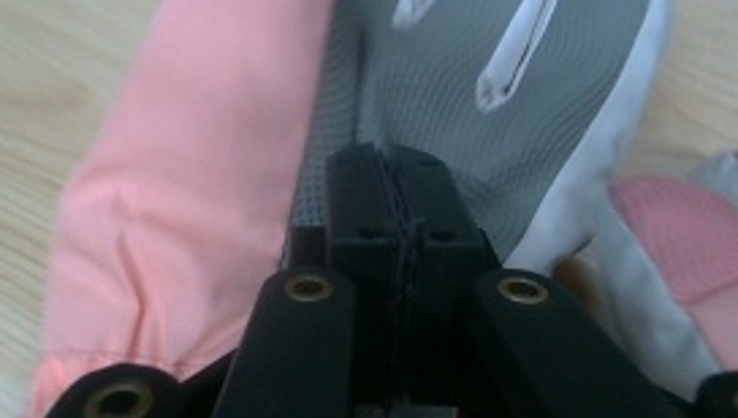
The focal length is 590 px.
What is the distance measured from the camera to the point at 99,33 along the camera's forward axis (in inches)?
6.45

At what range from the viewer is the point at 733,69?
0.154m

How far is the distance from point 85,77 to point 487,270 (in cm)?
13.2

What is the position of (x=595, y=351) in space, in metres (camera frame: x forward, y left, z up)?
(0.063, -0.023, -0.014)

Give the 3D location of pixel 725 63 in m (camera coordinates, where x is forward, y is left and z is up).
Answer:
(0.155, -0.091, 0.037)

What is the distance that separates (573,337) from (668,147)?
0.100 m

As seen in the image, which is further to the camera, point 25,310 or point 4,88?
point 4,88

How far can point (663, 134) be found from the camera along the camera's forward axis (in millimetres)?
149

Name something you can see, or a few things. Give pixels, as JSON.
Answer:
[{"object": "grey palm fabric", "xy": [481, 23]}]

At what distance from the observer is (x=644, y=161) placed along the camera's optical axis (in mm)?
146

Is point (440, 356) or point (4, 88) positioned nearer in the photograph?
point (440, 356)

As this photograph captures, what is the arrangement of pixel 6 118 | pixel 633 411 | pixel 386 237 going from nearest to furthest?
pixel 633 411 < pixel 386 237 < pixel 6 118

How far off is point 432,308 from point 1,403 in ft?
0.350

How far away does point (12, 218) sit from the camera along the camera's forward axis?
14.4 cm

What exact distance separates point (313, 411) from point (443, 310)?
0.098ft

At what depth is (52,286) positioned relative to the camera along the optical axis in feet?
0.412

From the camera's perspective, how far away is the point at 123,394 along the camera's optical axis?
58 millimetres

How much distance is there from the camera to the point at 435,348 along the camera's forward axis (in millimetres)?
81
